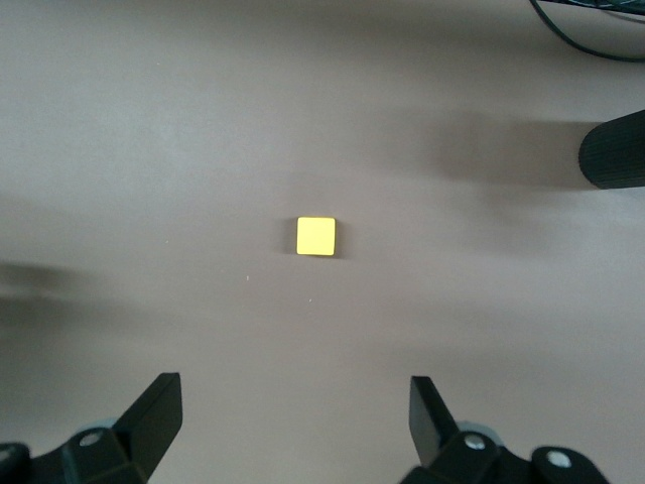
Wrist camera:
the surface at [408, 77] distance from lens (cm)	55
the surface at [32, 216] depth (from camera) (cm)	58
the surface at [291, 400]–the surface at [177, 281] distance (cm)	25
range to the surface at [291, 400] (cm)	60
camera-to-surface at [112, 127] distance (cm)	56
depth at the surface at [565, 174] (cm)	56
depth to the surface at [177, 281] (cm)	58
true distance the surface at [32, 216] to the surface at [408, 77] (cm)	59
